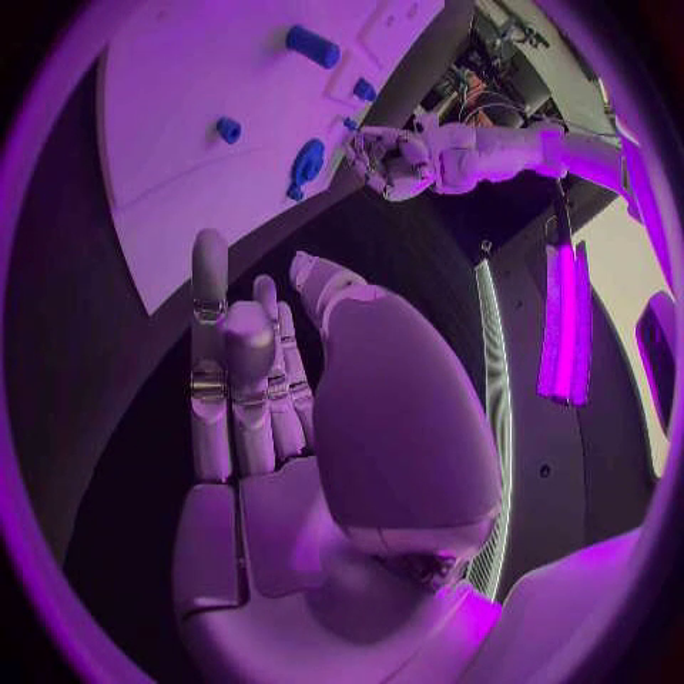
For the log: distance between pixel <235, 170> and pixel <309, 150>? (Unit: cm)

11.6

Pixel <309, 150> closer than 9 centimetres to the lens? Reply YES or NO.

NO.

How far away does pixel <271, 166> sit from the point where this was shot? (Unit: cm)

17.6

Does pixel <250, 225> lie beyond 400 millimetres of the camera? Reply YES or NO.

NO.

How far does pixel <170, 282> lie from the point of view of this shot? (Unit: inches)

5.7

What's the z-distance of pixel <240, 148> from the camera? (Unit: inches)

4.8

